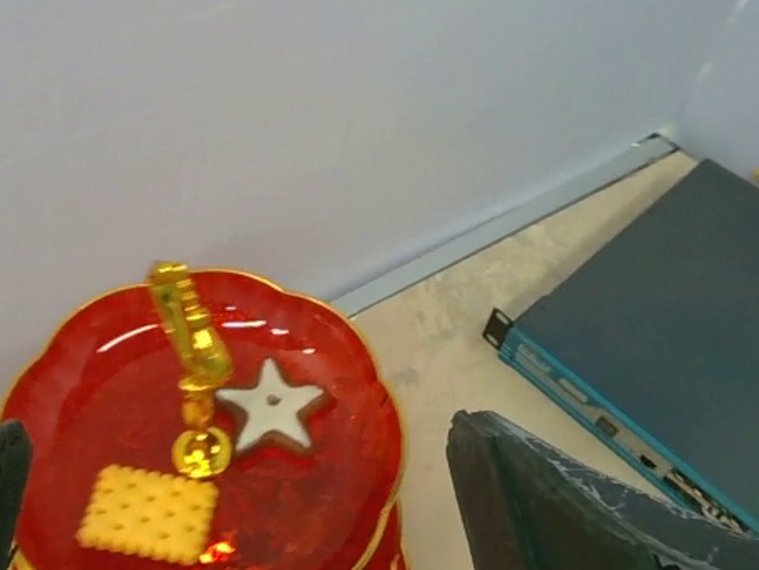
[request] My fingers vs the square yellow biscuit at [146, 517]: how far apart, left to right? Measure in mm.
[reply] The lateral shift required before the jaws line up with the square yellow biscuit at [146, 517] is 46 mm to the left.
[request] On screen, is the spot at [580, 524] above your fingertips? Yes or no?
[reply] No.
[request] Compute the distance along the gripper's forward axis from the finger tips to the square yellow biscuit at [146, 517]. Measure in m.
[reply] Along the tool axis, the square yellow biscuit at [146, 517] sits beyond the tool tip by 0.042 m.
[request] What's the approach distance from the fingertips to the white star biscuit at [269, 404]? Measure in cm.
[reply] To be level with the white star biscuit at [269, 404], the gripper must still advance 9.0 cm.
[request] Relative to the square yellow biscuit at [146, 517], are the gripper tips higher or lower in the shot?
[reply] The gripper tips are higher in the shot.
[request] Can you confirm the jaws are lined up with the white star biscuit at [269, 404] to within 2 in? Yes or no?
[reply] no
